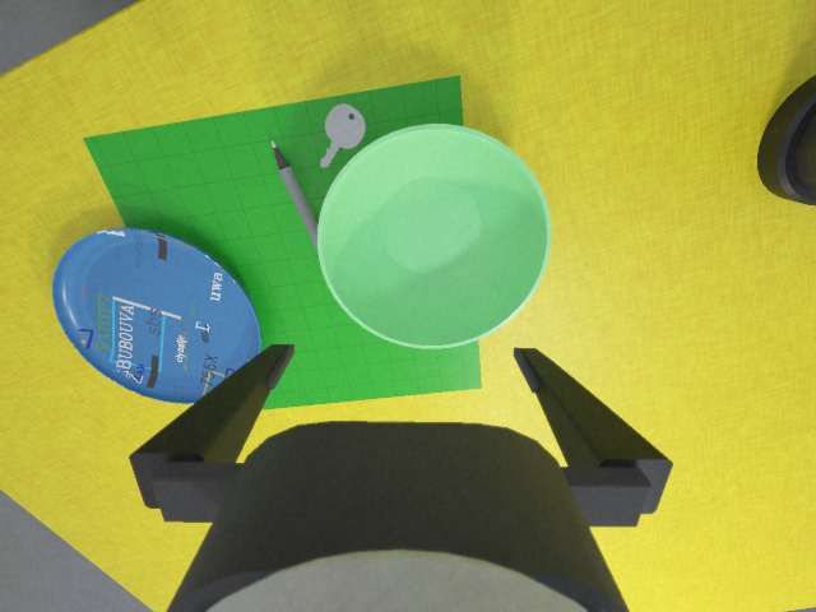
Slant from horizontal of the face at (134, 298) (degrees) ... 0
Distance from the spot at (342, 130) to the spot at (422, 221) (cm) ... 8.7
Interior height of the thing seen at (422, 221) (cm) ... 5.5
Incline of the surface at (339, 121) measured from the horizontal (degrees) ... 0
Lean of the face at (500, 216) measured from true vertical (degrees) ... 49
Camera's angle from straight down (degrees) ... 27
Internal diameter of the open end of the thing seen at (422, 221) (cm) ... 14.8
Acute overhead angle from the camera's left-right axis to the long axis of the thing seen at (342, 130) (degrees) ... 53
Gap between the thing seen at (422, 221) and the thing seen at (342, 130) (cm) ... 2.5
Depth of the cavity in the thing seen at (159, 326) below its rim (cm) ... 1.4
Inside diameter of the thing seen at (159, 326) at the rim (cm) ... 17.1
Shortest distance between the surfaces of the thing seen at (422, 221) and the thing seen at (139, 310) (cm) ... 8.8
